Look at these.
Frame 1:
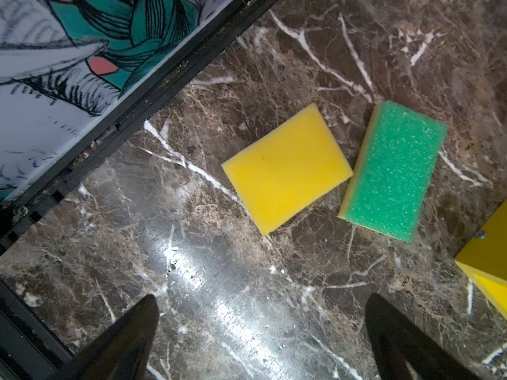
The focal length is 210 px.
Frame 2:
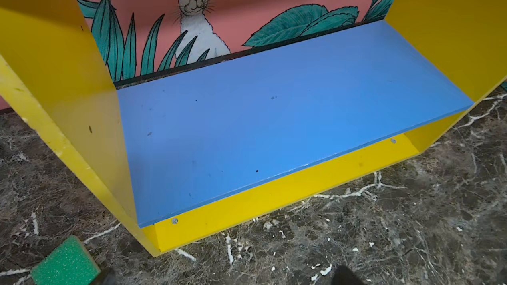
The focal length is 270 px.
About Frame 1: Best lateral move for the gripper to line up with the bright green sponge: right.
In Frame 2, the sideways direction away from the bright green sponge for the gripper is right.
